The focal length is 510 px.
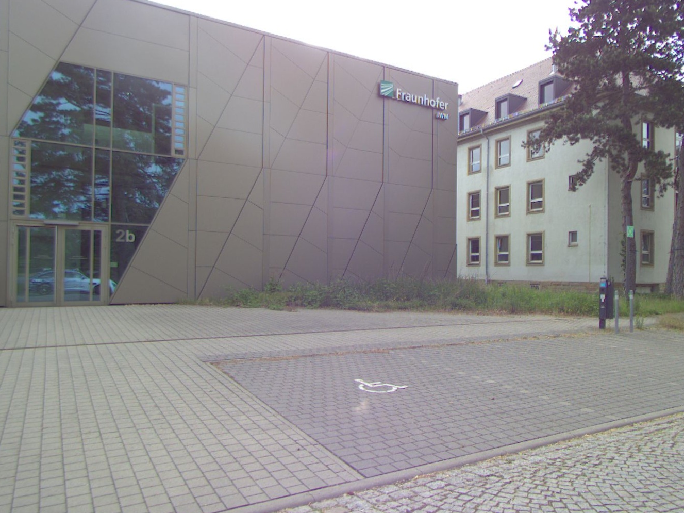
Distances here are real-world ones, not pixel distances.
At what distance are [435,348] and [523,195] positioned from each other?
28091mm

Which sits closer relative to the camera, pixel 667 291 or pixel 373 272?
pixel 373 272

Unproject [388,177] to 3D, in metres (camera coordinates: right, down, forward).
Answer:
(2.08, -3.33, 22.27)

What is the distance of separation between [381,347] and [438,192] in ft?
49.6

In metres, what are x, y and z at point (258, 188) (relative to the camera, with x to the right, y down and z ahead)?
(-3.13, -2.45, 19.27)

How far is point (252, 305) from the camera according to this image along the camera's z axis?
16.2 meters

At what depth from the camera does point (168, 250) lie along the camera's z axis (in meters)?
17.6

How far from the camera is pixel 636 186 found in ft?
104

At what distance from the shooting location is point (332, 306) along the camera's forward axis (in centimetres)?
1678

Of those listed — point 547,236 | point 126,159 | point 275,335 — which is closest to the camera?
point 275,335

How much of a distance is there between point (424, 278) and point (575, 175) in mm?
15138

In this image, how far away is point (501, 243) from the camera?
127 feet

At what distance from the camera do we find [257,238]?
19.2 meters

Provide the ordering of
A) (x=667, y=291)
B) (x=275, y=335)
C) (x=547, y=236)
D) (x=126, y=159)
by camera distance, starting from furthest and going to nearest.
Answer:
(x=126, y=159) → (x=547, y=236) → (x=667, y=291) → (x=275, y=335)

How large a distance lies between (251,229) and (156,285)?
3.86 m

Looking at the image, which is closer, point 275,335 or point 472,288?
point 275,335

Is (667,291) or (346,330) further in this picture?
(667,291)

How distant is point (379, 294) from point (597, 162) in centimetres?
1962

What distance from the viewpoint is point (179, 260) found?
700 inches

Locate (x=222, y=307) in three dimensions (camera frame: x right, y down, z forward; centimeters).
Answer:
(-365, 150, 1563)

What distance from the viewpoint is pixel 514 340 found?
11.2 meters

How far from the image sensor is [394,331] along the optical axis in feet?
38.3

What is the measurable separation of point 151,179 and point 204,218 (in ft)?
95.1
